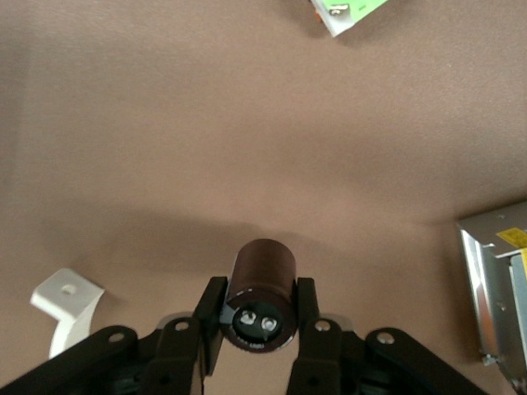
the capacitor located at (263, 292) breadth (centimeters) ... 3
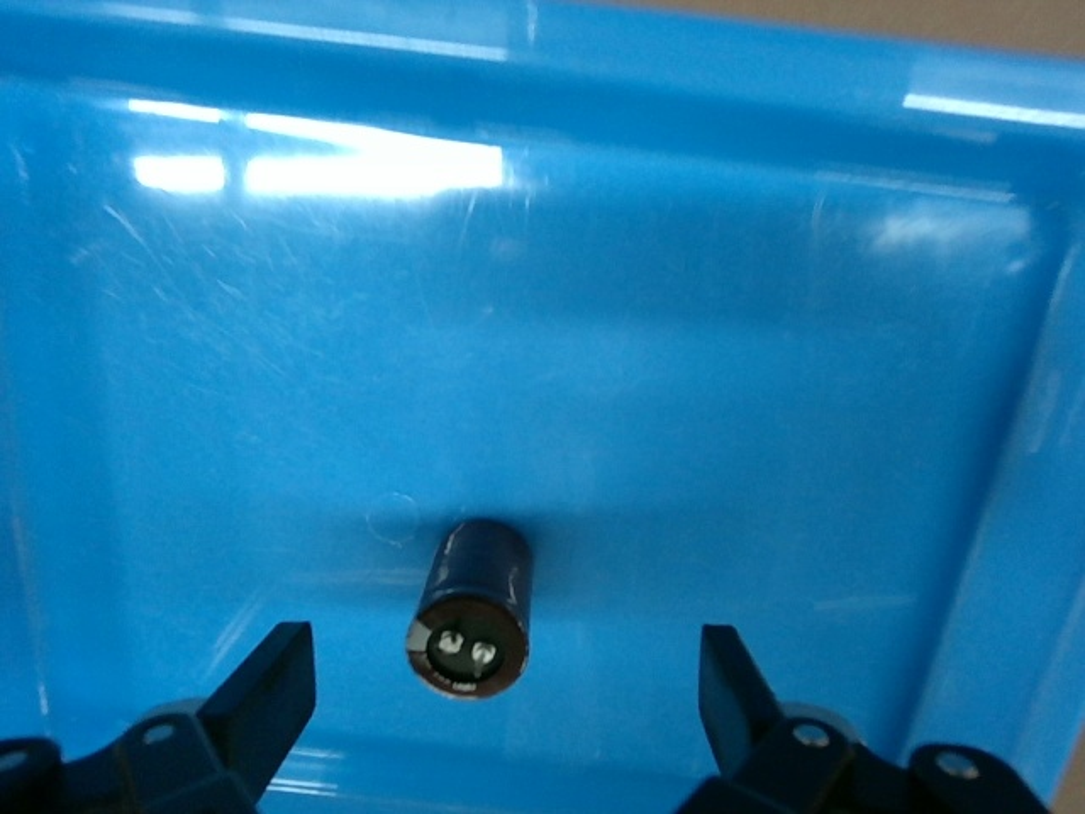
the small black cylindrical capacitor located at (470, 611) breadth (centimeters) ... 3
